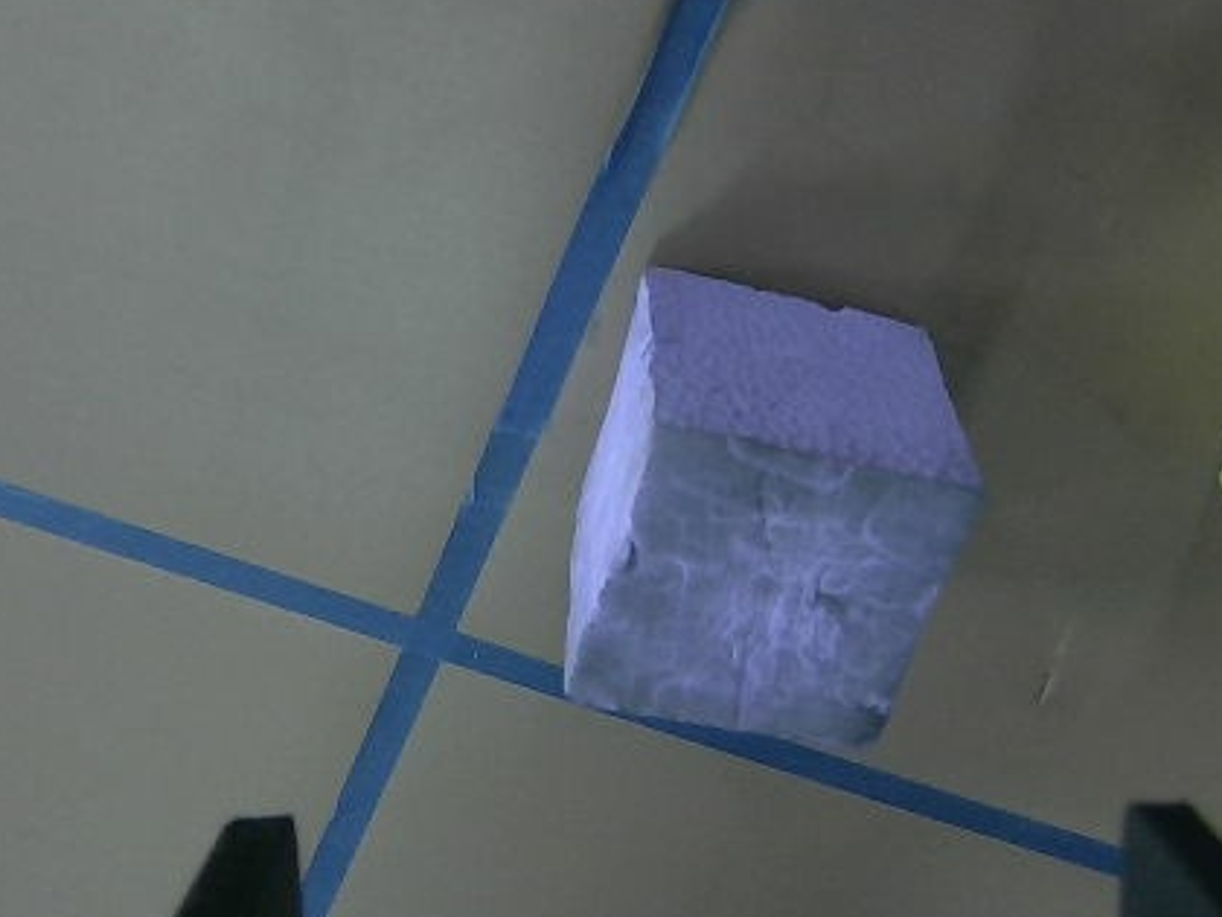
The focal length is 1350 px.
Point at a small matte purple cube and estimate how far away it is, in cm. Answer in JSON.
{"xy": [763, 513], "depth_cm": 22.5}
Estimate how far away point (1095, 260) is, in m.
0.263
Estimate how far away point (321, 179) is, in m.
0.262
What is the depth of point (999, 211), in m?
0.259
